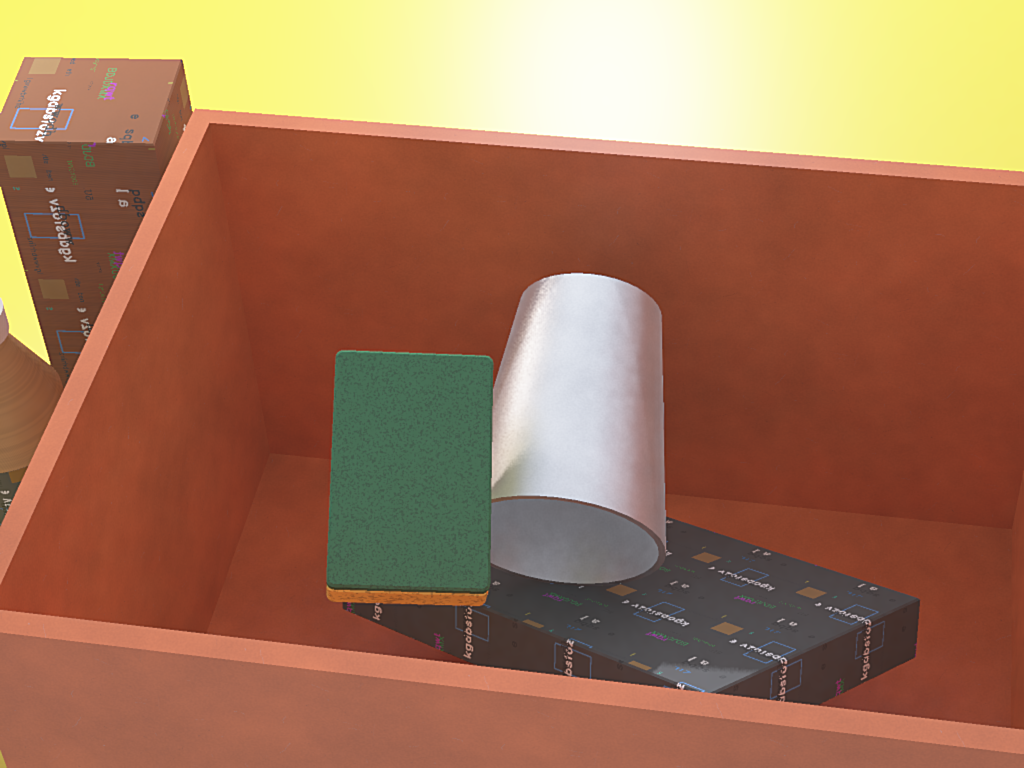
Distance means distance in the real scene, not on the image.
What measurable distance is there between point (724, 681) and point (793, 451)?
23.5cm

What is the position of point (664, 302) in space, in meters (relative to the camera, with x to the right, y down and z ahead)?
(0.071, -0.038, 0.941)

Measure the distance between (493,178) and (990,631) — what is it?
1.049 feet

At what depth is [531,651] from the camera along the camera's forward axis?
32.87 inches

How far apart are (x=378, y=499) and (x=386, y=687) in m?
0.106

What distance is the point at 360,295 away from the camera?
97.3 cm

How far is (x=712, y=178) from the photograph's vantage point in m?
0.885

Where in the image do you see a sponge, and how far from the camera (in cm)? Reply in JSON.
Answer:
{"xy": [410, 479], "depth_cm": 78.5}

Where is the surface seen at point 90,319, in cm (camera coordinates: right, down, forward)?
(-20.6, -3.1, 99.1)

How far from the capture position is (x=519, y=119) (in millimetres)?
1264

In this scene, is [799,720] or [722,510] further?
[722,510]

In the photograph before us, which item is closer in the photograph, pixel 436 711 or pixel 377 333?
pixel 436 711

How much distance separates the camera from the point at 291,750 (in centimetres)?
73.1

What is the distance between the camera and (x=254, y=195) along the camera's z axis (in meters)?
0.939

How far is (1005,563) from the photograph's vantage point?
993 mm

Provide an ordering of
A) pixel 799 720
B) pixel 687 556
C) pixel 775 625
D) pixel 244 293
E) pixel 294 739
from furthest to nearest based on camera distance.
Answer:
pixel 244 293, pixel 687 556, pixel 775 625, pixel 294 739, pixel 799 720

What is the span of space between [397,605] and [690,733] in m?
0.237

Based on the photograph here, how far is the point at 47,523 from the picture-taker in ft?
2.511
